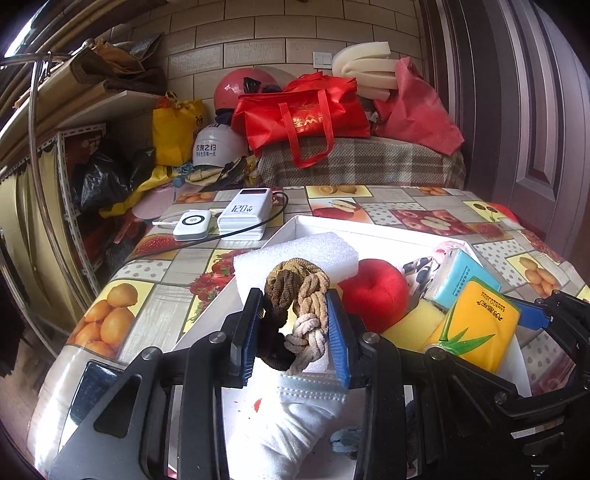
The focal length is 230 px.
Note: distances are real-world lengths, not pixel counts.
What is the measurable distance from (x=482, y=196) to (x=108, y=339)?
1.142m

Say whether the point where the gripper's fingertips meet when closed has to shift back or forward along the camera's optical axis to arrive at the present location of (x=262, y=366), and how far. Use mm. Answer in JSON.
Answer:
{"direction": "forward", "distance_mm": 26}

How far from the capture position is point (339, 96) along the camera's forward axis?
0.557 m

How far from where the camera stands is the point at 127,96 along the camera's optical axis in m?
0.442

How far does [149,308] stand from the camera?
205 millimetres

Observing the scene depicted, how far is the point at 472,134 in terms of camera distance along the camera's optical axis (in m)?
0.583

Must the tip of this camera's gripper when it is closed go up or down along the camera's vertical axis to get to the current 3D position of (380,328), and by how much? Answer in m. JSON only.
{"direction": "down", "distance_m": 0.029}

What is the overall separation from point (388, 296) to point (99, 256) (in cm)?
107.4

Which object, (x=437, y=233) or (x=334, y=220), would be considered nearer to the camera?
(x=334, y=220)

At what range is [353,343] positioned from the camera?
7.5 centimetres

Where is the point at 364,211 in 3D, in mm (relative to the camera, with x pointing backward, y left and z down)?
(-433, -144, -60)

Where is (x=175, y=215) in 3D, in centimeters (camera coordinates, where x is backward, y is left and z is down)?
(-42.3, 23.9, -5.3)

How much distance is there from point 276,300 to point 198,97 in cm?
105.6

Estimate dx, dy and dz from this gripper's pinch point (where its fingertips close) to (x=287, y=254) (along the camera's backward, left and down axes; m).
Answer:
(-0.043, 0.004, -0.025)

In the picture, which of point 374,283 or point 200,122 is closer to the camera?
point 374,283

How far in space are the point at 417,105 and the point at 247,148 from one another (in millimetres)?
621

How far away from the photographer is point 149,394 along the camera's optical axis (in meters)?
0.045

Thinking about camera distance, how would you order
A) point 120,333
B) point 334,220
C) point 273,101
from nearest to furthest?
1. point 120,333
2. point 334,220
3. point 273,101

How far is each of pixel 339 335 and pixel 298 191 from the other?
1.590 ft

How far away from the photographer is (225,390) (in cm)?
13.6

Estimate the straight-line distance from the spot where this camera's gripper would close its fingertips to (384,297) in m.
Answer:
0.075

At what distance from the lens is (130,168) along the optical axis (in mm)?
672

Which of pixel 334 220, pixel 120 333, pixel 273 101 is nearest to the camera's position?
pixel 120 333

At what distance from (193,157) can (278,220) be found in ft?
1.764

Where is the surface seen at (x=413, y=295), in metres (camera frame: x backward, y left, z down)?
(-0.178, -0.109, 0.048)

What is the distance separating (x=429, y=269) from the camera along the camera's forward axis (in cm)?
18.7
